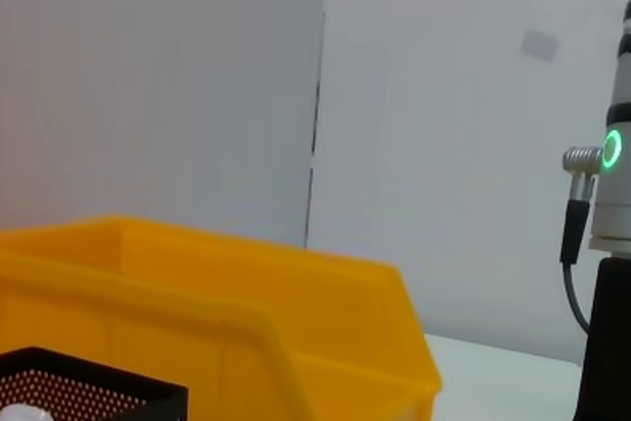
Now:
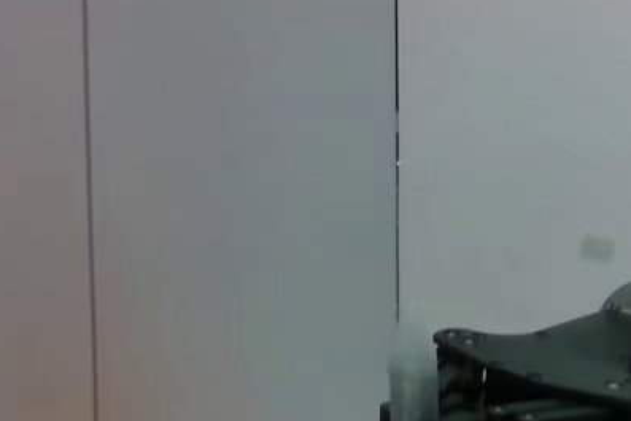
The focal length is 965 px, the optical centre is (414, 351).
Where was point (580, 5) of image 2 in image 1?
out of view
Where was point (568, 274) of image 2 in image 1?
[506, 69]
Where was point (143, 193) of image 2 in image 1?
out of view
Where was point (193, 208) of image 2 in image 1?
out of view
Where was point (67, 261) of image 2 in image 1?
out of view
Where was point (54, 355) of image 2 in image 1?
out of view
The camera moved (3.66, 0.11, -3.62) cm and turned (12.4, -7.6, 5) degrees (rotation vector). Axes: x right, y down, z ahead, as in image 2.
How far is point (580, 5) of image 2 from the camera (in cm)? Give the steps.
Same point in image 1: out of view, so can't triangulate
Depth by eye ≈ 87.7 cm
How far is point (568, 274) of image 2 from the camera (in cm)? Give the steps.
Same point in image 1: (506, 69)
Lens distortion: small
Corrected for the turn = (506, 69) rotated by (-12.4, 7.6, -5) degrees = (616, 270)
Parallax in x = 616 − 568 = 48 px
Pixels from centre = 616 − 414 = 202 px
Depth = (focal length × move right − pixels from centre × move ahead) ÷ parallax = (965 × 3.66 − 202 × (-3.62)) ÷ 48 = (3531.9 − (-731.24)) ÷ 48 = 4263.14 ÷ 48 = 88.8 cm
